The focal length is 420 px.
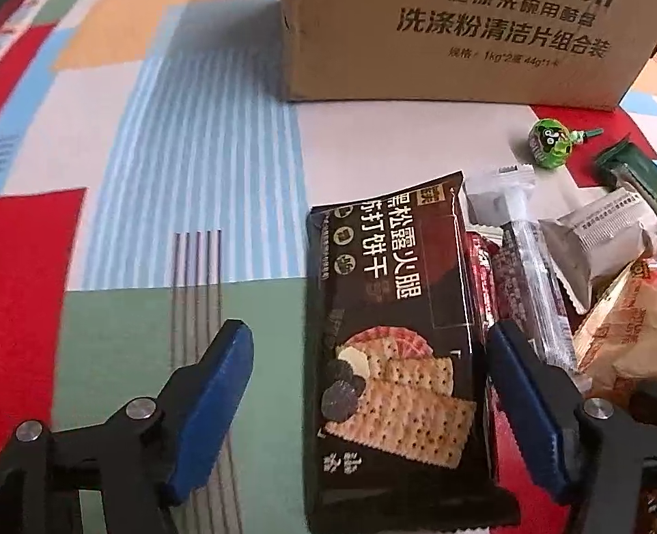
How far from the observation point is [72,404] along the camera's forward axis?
129mm

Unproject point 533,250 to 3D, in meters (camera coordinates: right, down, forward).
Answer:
(0.081, -0.005, 0.153)

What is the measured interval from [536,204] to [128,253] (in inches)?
7.45

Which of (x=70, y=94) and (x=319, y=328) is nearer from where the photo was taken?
(x=319, y=328)

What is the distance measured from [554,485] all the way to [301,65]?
0.195m

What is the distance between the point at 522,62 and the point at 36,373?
277mm

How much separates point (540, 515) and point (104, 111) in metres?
0.282

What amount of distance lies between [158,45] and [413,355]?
0.255 m

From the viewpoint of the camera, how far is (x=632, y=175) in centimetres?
19.0

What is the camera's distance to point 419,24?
0.561ft

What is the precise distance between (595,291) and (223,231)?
0.524 feet

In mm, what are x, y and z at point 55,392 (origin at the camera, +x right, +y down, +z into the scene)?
(-104, 50, 130)

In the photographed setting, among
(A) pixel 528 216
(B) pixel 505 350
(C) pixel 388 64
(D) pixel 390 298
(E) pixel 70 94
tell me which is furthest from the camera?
(E) pixel 70 94

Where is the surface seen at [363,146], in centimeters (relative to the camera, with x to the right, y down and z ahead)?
(1.7, -5.9, 19.9)

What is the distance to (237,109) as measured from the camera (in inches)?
8.19

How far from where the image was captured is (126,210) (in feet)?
0.565

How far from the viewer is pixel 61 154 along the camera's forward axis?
187mm

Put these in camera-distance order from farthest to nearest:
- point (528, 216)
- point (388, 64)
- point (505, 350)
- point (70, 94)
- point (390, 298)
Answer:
point (70, 94) → point (388, 64) → point (528, 216) → point (390, 298) → point (505, 350)

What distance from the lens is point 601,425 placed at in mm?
67

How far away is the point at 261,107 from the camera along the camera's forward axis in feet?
0.687

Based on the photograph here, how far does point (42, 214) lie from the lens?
0.551 ft

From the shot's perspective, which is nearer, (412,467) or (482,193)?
(412,467)

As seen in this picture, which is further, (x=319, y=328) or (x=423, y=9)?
(x=423, y=9)
